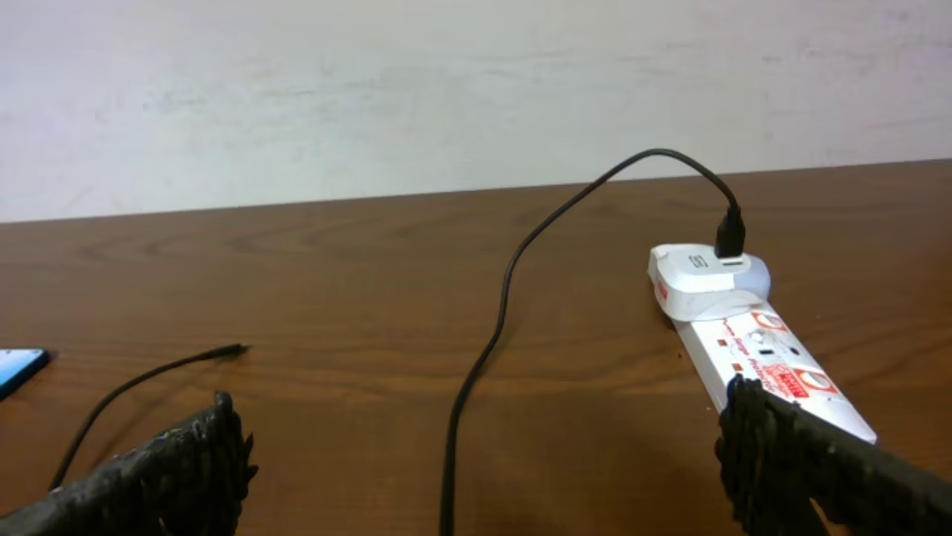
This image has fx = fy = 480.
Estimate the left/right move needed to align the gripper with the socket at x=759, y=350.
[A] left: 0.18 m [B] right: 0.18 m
B
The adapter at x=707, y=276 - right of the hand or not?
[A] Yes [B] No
A
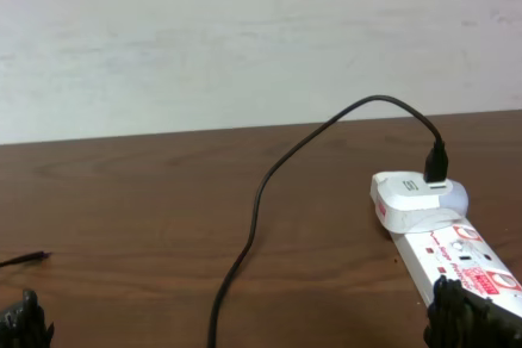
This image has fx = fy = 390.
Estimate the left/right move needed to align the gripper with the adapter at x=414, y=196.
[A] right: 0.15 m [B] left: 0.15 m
A
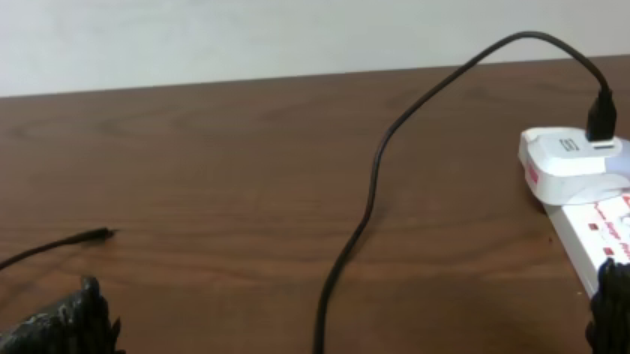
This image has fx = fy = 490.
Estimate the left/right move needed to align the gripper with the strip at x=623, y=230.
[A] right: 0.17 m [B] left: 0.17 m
A
